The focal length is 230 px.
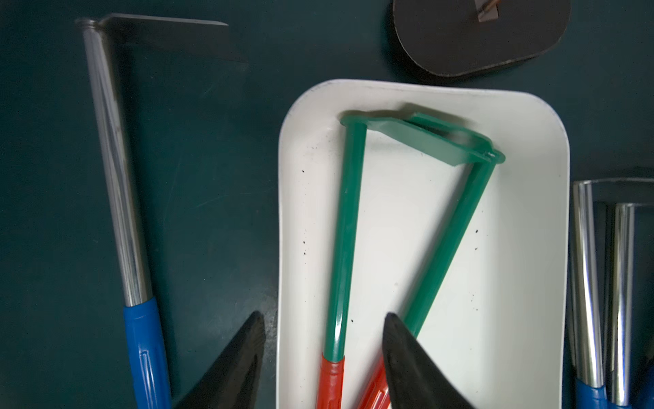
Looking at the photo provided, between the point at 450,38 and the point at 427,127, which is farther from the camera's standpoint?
the point at 450,38

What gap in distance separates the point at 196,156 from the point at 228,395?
8.71 inches

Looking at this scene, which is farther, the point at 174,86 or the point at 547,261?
the point at 174,86

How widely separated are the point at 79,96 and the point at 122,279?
173 mm

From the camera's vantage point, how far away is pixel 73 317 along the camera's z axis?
0.225 metres

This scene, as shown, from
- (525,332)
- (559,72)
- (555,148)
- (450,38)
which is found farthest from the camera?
(559,72)

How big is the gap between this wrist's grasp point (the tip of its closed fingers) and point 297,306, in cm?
16.3

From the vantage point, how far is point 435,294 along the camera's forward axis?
0.243 m

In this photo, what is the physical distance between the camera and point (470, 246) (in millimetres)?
269

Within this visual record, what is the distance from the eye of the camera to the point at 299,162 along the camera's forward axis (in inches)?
9.63

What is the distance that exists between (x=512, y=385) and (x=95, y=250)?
44.0cm

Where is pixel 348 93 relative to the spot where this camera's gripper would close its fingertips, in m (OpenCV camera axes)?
(0.020, -0.131, 0.094)

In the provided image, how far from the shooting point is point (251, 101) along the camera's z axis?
24.1 centimetres

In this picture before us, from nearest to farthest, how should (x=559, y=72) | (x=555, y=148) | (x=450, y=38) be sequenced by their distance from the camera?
1. (x=555, y=148)
2. (x=450, y=38)
3. (x=559, y=72)

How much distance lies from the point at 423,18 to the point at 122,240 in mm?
363

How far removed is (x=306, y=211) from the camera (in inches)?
9.71

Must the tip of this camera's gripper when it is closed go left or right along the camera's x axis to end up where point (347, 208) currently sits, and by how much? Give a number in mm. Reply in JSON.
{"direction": "right", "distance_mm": 23}

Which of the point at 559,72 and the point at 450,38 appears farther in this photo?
the point at 559,72

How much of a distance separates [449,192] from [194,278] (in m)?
0.292

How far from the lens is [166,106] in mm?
232

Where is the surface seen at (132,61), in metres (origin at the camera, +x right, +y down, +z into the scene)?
(-0.191, -0.128, 0.228)

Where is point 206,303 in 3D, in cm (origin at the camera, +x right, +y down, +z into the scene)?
(-12.2, 10.4, 23.9)

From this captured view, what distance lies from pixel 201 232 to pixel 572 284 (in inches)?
17.39

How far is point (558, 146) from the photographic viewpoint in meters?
0.200

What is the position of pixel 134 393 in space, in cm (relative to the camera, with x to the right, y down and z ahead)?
(-19.3, 18.7, 23.2)

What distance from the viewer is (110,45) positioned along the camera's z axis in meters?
0.207

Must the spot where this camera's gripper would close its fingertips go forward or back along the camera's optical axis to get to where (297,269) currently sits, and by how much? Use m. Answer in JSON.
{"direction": "forward", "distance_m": 0.151}
